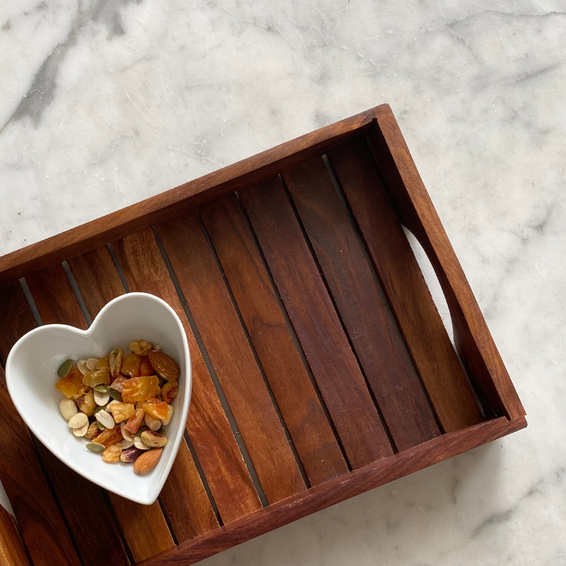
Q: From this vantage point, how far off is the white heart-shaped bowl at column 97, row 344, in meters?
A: about 0.64 m
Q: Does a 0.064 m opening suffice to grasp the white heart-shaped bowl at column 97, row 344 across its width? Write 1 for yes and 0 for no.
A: 0
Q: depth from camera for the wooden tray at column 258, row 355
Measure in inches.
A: about 26 in
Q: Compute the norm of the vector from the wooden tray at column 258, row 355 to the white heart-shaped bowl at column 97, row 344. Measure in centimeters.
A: about 11 cm
